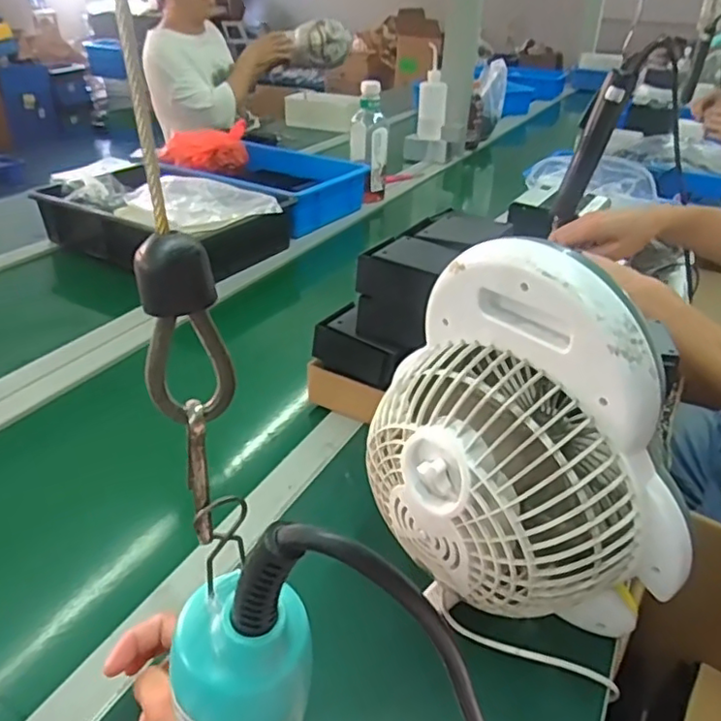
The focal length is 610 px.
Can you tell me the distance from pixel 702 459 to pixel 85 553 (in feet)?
3.138

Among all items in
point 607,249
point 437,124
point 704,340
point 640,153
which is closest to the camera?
point 704,340

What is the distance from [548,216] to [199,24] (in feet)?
5.958

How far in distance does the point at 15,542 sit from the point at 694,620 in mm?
841

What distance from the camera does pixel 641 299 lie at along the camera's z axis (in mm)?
687

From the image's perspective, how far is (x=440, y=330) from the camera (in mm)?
459

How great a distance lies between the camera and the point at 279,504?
590 mm

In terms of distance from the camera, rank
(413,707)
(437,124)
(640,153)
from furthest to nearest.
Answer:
(437,124) → (640,153) → (413,707)

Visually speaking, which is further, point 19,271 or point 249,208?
point 19,271

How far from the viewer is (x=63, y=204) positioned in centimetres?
104.2

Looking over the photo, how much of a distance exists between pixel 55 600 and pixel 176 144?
92.5 centimetres

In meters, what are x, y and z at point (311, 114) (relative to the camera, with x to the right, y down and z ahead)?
(-0.169, -0.847, 2.109)

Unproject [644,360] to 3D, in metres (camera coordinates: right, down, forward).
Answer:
(0.162, 0.000, 0.347)

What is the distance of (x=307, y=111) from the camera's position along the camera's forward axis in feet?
6.964

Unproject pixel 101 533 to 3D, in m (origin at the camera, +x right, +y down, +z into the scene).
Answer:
(-0.369, 0.246, 0.870)

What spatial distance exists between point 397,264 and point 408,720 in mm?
390

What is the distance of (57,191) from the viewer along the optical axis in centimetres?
112.5

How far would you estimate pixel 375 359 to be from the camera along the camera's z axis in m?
0.631

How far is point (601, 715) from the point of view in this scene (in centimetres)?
42.6

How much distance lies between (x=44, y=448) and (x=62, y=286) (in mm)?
507

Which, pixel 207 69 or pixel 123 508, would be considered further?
pixel 207 69

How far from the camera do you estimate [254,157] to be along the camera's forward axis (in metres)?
1.486

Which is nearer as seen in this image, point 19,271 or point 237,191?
point 237,191
